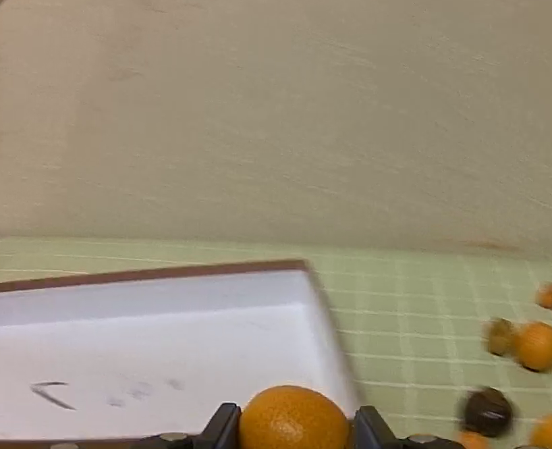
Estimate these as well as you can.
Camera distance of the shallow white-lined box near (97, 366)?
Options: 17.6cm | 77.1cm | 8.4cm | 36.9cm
36.9cm
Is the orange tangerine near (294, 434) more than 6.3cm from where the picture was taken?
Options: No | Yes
Yes
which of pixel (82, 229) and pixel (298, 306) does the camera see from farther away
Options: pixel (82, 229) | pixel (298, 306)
pixel (82, 229)
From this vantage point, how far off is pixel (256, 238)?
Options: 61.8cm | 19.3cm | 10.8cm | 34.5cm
61.8cm
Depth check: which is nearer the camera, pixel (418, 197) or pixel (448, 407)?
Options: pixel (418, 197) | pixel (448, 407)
pixel (448, 407)
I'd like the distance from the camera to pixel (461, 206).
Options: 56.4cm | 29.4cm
56.4cm
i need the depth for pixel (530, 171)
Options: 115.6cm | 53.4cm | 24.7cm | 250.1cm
53.4cm
